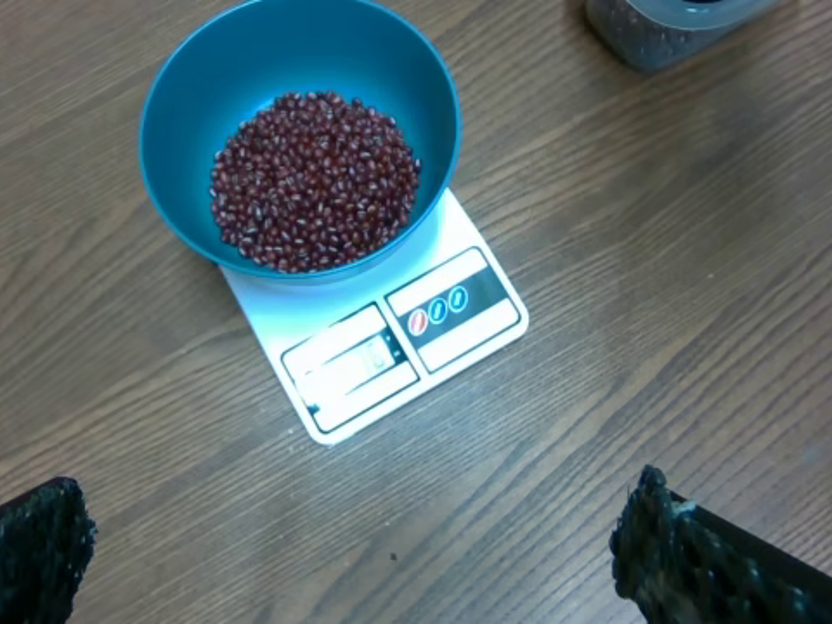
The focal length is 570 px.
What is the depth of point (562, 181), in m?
0.38
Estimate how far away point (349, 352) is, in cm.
34.0
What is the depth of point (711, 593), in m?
0.07
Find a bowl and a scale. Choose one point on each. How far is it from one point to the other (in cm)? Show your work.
Bowl: at (279, 45), depth ≈ 33.2 cm
Scale: at (368, 337), depth ≈ 34.2 cm
Difference across the image ≈ 18.0 cm
Depth difference = 34.2 - 33.2 = 1.0 cm
Distance = √(difference across the image² + depth difference²) = √(18.0² + 1.0²) = 18.0 cm
